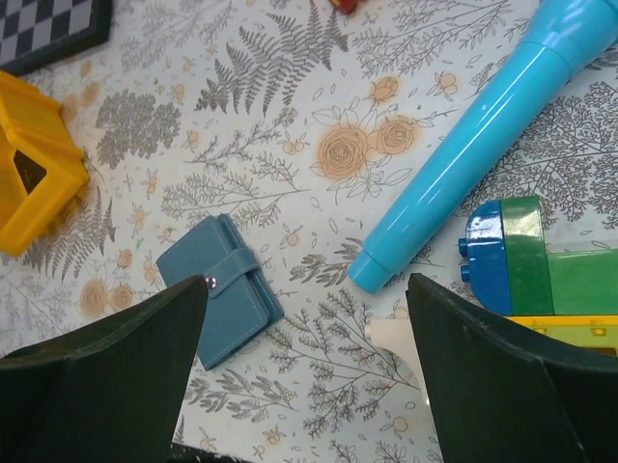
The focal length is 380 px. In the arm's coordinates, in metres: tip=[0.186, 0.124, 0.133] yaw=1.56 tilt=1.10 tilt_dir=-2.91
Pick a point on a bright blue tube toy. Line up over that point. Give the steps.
Bright blue tube toy: at (570, 33)
Where the gripper would land: (378, 293)
Error right in the picture: about 0.116 m
Error up in the picture: about 0.135 m
Picture right, in the arm's axes = (cos(yaw), sin(yaw)) = (cos(1.56), sin(1.56)) = (0.011, 1.000)
Picture up, in the arm's axes = (-sin(yaw), cos(yaw)) = (-1.000, 0.011)
Move = error right * picture right + error up * picture up = 0.116 * (0.011, 1.000) + 0.135 * (-1.000, 0.011) = (-0.134, 0.117) m
New position = tip + move = (0.186, 0.124) + (-0.134, 0.117) = (0.052, 0.241) m
Distance to move = sqrt((-0.134)^2 + 0.117^2) = 0.178 m
Lined up before moving (within 0.02 m)? 0.178 >= 0.02, so no
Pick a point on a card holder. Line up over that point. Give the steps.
Card holder: at (213, 251)
Where the gripper would land: (378, 293)
Error right in the picture: about -0.133 m
Error up in the picture: about 0.036 m
Picture right, in the arm's axes = (cos(yaw), sin(yaw)) = (cos(1.56), sin(1.56)) = (0.011, 1.000)
Picture up, in the arm's axes = (-sin(yaw), cos(yaw)) = (-1.000, 0.011)
Move = error right * picture right + error up * picture up = -0.133 * (0.011, 1.000) + 0.036 * (-1.000, 0.011) = (-0.037, -0.133) m
New position = tip + move = (0.186, 0.124) + (-0.037, -0.133) = (0.149, -0.009) m
Distance to move = sqrt((-0.037)^2 + (-0.133)^2) = 0.138 m
Lined up before moving (within 0.02 m)? 0.138 >= 0.02, so no
